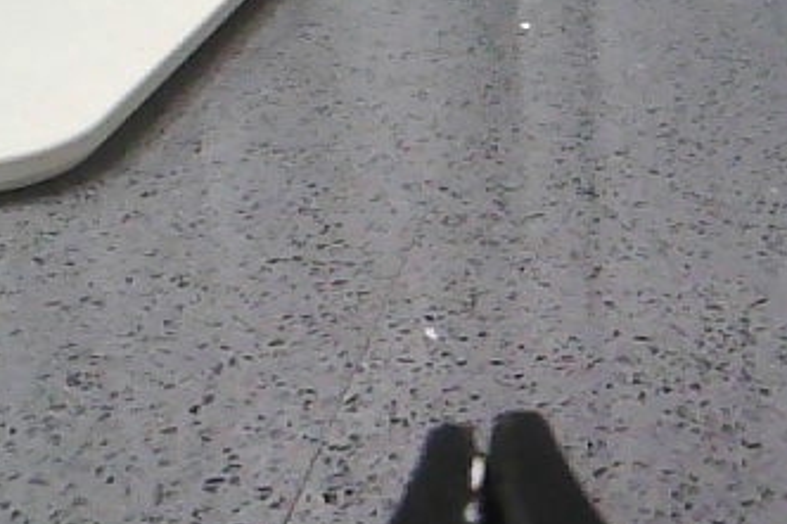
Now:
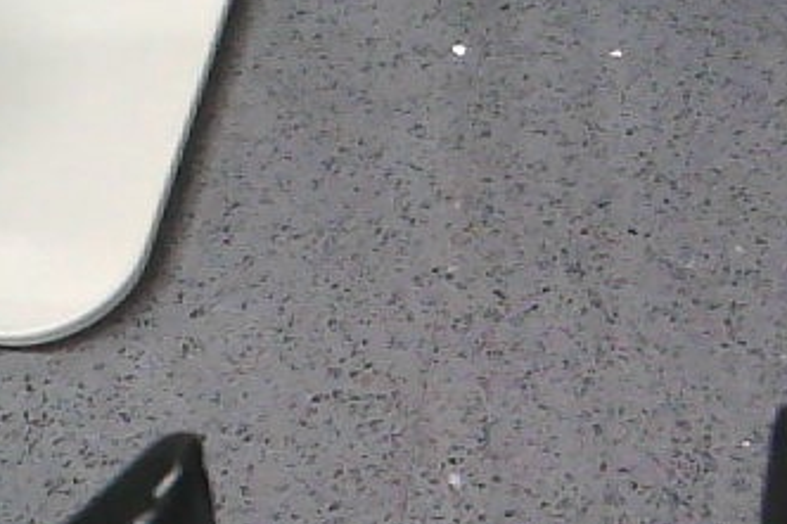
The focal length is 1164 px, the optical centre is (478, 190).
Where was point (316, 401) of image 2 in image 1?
[271, 263]
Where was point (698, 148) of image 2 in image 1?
[725, 124]
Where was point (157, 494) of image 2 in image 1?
on the gripper
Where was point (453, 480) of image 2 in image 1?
[429, 332]
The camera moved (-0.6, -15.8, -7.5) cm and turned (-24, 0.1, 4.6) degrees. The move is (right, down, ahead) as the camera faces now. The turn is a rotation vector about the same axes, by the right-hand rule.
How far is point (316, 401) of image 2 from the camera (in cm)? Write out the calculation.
Same point in image 1: (271, 263)
Lens distortion: small
Corrected for the turn = (271, 263) rotated by (24, -0.1, -4.6) degrees = (242, -224)
Shift in y = -224 - 401 = -625 px
Pixels from centre = -224 - 190 = -414 px
Depth = (focal length * move down - pixels from centre * move ahead) / shift = (1164 * (-15.8) - (-414) * (-7.5)) / (-625) = (-18391.2 - 3105) / (-625) = -21496.2 / (-625) = 34.4 cm
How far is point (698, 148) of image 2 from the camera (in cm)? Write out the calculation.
Same point in image 1: (725, 124)
Lens distortion: small
Corrected for the turn = (725, 124) rotated by (24, -0.1, -4.6) degrees = (726, -432)
Shift in y = -432 - 148 = -580 px
Pixels from centre = -432 - 190 = -622 px
Depth = (focal length * move down - pixels from centre * move ahead) / shift = (1164 * (-15.8) - (-622) * (-7.5)) / (-580) = (-18391.2 - 4665) / (-580) = -23056.2 / (-580) = 39.8 cm
